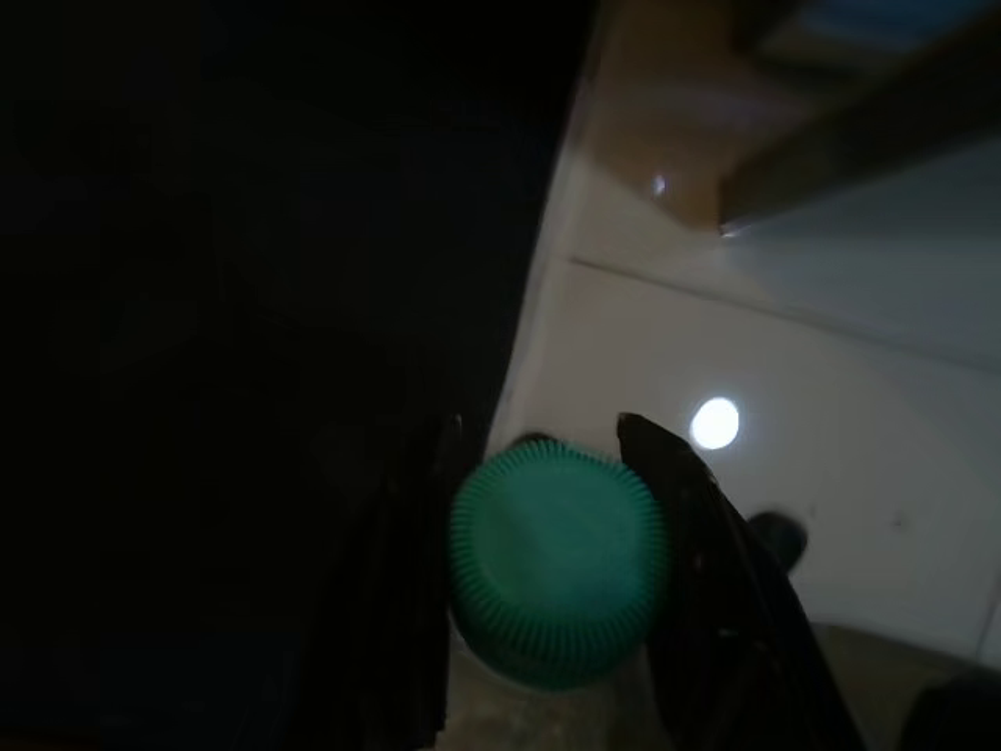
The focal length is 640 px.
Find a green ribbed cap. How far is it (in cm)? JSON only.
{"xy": [557, 535], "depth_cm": 8.1}
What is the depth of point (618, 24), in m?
0.631
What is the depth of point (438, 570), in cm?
7.9
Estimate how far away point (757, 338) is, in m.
0.650
